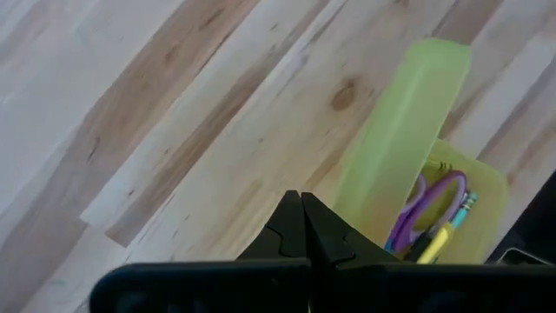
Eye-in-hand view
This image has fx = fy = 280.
**Depth check: which is nearer the camera, point (180,98) or point (332,178)? Use a full sentence.**
Between point (332,178) and point (180,98), the nearer to the camera turns out to be point (180,98).

**Depth check: which is nearer the camera, point (422,27) or point (137,156)? Use a full sentence.**
Between point (137,156) and point (422,27), the nearer to the camera turns out to be point (137,156).

**Depth check: which is nearer the camera, point (64,252) or point (532,214)? Use a full sentence.**
Between point (532,214) and point (64,252), the nearer to the camera turns out to be point (64,252).

